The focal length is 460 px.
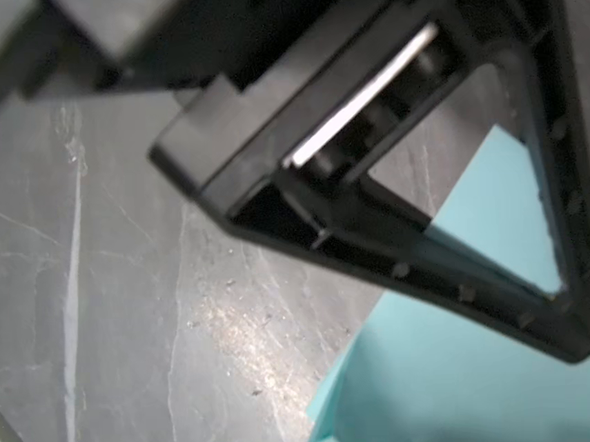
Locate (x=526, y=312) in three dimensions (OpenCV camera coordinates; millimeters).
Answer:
(48, 18, 89)

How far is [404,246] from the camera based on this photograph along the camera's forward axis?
8.5 centimetres

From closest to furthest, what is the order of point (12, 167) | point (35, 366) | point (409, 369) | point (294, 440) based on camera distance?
point (409, 369)
point (294, 440)
point (35, 366)
point (12, 167)

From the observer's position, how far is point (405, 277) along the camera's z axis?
0.088 m

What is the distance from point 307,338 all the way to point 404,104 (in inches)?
6.13

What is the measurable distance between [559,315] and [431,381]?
0.104 feet

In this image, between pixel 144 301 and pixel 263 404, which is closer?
pixel 263 404

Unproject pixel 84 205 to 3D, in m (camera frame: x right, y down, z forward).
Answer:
(-0.097, -0.007, 0.268)

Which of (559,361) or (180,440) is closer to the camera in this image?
(559,361)

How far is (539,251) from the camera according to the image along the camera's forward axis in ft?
0.296

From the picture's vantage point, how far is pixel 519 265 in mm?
91

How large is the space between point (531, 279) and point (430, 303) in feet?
0.079

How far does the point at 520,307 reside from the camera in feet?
0.290

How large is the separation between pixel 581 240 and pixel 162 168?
0.254 ft

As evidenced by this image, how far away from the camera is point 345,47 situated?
69 mm

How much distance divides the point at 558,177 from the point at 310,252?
4.8cm

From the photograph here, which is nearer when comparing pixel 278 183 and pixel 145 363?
pixel 278 183

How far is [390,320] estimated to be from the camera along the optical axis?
0.333 ft

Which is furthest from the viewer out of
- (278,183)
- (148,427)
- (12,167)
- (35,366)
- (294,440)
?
(12,167)

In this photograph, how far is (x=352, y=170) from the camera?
0.082 metres

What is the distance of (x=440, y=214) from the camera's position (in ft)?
0.310

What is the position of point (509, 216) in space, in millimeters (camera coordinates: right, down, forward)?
(45, -1, 91)

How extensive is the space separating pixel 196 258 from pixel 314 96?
0.180 meters
